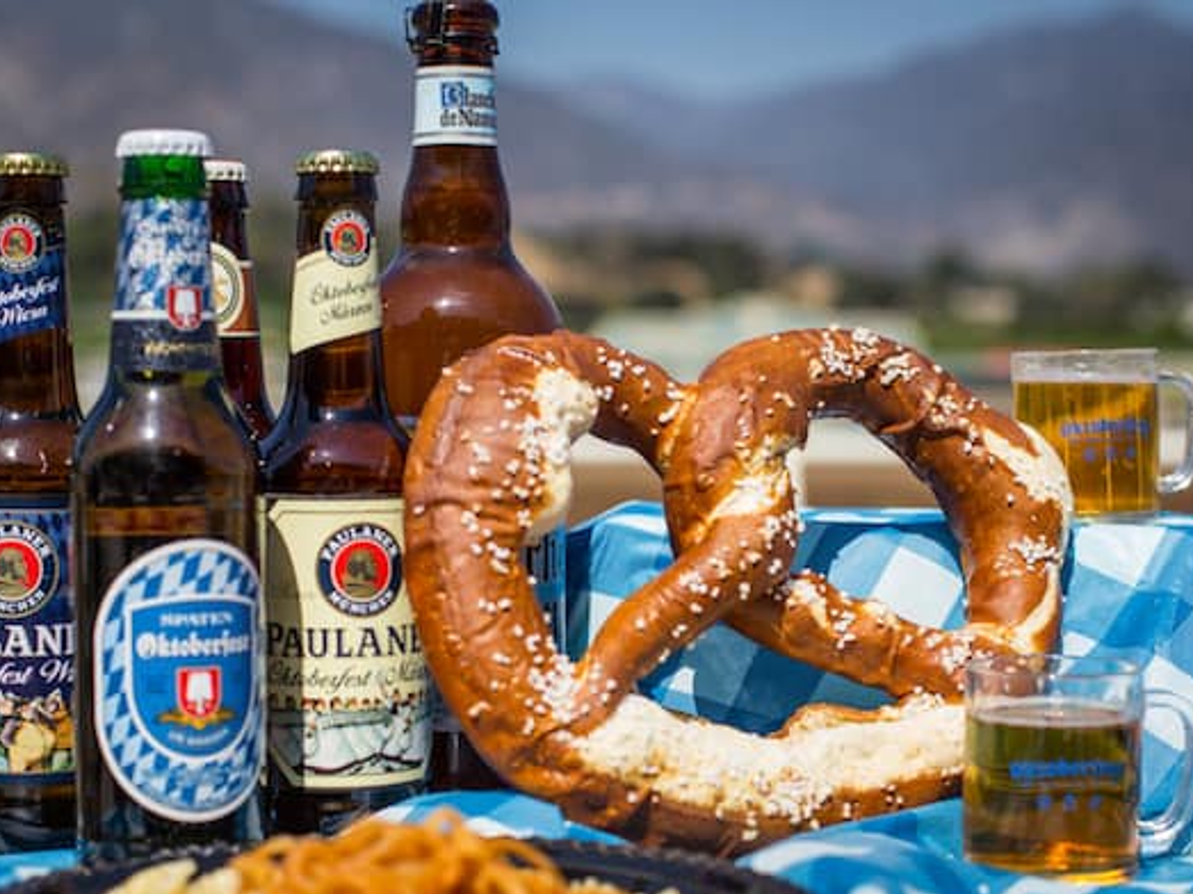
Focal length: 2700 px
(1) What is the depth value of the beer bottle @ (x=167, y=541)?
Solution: 872 mm
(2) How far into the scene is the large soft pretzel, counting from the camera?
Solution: 939 mm
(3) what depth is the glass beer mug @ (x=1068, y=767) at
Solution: 879 mm
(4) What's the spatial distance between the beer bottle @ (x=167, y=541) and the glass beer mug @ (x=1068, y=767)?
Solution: 301 mm
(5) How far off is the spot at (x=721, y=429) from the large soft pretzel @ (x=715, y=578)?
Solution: 56 mm
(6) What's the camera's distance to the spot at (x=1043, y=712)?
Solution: 885 mm
